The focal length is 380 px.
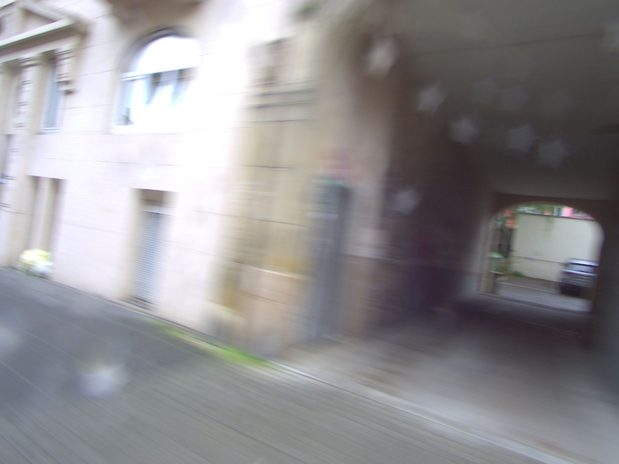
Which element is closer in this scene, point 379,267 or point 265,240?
point 265,240

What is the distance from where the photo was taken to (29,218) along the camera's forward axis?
8.83 m

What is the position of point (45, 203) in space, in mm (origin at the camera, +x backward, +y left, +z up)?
(-8261, 5438, 557)

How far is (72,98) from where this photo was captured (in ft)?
26.1

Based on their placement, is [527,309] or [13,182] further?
[527,309]

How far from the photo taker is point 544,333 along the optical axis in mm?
8030

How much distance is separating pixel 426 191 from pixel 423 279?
1.89 m

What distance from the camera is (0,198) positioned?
1005 cm

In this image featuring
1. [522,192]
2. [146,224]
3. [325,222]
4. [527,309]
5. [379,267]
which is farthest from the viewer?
[522,192]

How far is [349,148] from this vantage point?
17.5ft

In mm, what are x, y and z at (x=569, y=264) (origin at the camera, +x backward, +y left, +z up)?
(-23417, -16633, -1988)

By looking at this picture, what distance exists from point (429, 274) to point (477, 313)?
2.02 meters

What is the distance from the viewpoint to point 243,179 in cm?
485

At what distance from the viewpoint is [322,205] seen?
459 centimetres

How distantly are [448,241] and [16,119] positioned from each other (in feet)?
36.1

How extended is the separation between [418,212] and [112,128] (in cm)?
596

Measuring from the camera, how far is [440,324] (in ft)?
24.7

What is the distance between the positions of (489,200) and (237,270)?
1211 cm

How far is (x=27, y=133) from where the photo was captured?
871 centimetres

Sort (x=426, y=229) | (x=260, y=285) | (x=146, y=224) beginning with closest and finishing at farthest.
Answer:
(x=260, y=285) < (x=146, y=224) < (x=426, y=229)

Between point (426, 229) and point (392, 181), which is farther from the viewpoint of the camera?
point (426, 229)

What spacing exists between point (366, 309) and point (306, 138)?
8.60 ft

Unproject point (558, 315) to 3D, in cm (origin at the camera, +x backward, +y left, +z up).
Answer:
(-1132, -770, -247)
